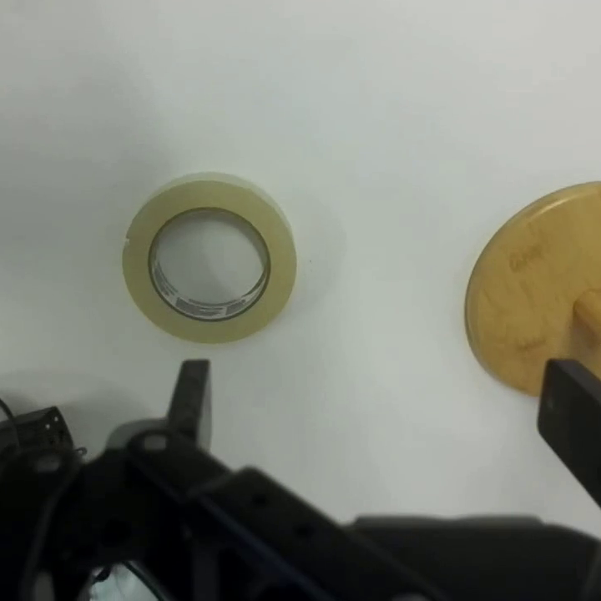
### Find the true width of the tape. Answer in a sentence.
Edge to edge, the tape spans 0.114 meters.

